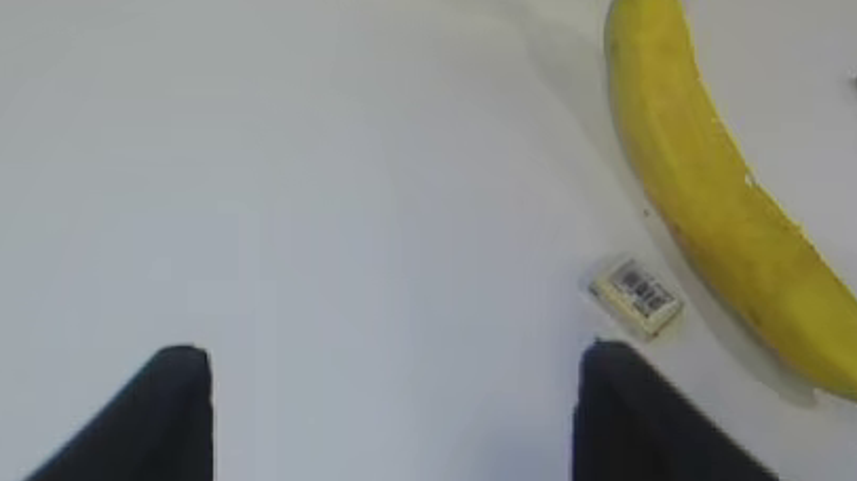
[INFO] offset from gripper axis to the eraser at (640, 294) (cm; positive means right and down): [10, 14]
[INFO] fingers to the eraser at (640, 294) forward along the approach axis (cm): 27
